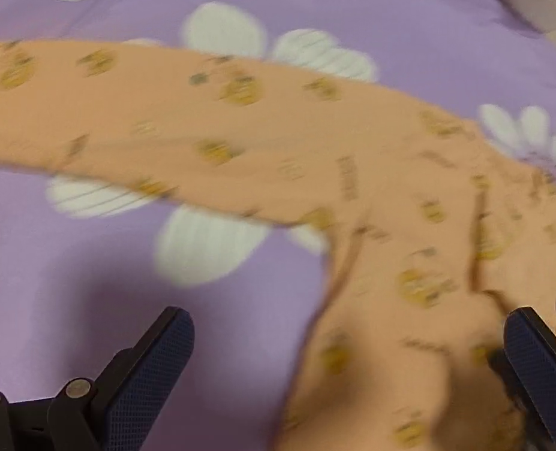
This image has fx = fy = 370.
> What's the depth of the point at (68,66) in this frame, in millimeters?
about 210 mm
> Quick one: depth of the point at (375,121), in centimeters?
about 27.5 cm
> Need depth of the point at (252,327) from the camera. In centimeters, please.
about 19.1 cm
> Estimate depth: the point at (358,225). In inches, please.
about 9.0 in
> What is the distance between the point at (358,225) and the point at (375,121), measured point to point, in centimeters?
about 9.7 cm
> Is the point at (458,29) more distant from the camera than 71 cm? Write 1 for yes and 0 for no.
0
